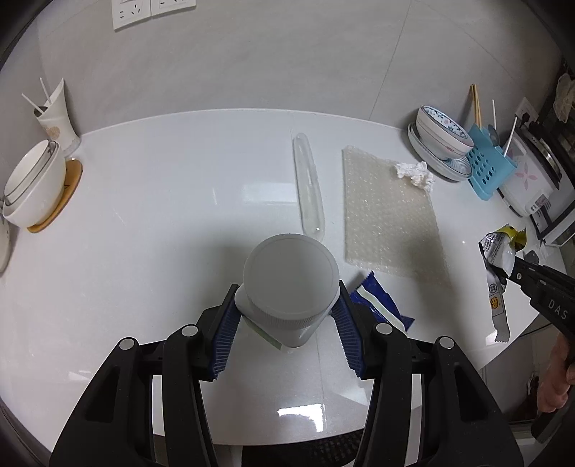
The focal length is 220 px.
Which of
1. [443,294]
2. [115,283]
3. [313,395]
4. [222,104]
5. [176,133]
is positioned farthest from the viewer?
[222,104]

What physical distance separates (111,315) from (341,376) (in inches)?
10.41

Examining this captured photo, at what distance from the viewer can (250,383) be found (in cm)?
17.8

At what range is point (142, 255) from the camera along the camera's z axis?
0.23 metres

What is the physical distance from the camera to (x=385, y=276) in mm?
252

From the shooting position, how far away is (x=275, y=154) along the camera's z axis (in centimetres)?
33.8

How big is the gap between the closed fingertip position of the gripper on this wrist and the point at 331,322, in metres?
0.11

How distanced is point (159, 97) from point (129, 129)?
97 millimetres

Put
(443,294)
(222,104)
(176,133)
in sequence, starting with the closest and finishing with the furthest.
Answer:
(443,294), (176,133), (222,104)

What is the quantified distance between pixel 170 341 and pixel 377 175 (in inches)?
14.47

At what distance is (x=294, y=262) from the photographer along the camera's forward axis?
84mm

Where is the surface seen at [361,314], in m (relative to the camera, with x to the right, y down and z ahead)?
(0.031, 0.033, 0.084)

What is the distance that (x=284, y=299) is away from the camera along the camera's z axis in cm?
7.6

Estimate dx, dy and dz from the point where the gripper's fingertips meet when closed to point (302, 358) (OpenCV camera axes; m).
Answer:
(0.017, 0.087, 0.066)

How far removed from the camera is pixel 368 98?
1.282 ft

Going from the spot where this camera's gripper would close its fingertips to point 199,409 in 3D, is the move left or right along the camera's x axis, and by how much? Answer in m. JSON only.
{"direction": "left", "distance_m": 0.023}

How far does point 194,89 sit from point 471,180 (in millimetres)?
672

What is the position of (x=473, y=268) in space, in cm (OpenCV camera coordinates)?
(32.2, 5.6, 27.6)

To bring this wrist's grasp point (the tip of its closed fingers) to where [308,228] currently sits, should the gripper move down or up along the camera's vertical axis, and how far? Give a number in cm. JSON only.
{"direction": "up", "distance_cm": 4.4}

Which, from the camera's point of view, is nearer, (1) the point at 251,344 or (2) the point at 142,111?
(1) the point at 251,344

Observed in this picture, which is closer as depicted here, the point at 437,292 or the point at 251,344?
the point at 251,344

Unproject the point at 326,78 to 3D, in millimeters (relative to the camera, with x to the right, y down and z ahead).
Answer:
(80, -313, 352)

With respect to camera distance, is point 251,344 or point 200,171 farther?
point 200,171

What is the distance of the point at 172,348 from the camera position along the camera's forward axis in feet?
0.20

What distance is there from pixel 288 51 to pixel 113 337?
0.51 meters

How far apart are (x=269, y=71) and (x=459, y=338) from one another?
21.57 inches

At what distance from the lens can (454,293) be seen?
0.25 metres
